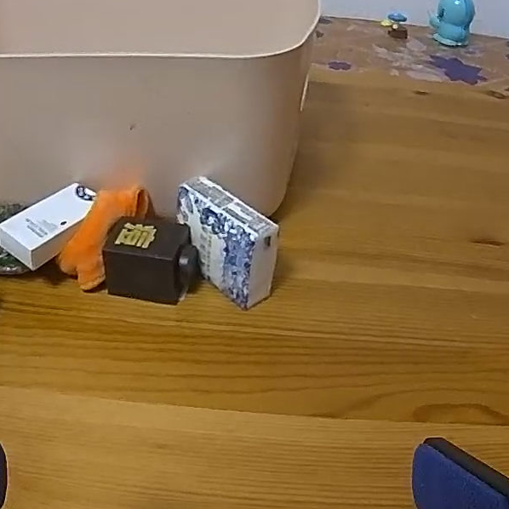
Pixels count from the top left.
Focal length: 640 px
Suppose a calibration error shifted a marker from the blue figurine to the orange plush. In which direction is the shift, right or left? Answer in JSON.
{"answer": "left"}

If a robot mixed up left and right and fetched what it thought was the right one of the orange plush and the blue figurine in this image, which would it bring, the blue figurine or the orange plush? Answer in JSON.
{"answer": "the orange plush"}

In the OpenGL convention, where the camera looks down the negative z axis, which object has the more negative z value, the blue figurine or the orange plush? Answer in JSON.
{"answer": "the blue figurine"}

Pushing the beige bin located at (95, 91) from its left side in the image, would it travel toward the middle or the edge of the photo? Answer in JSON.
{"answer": "the middle"}

